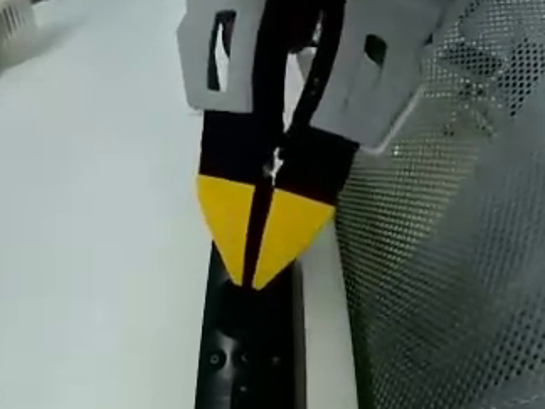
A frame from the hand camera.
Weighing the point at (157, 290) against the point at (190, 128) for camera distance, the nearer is the point at (157, 290).
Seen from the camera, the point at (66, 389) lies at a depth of twelve centimetres.
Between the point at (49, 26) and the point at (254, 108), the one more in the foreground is the point at (254, 108).
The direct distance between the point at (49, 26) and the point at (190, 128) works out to sixty-four centimetres.
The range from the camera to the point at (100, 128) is twenty-six centimetres.
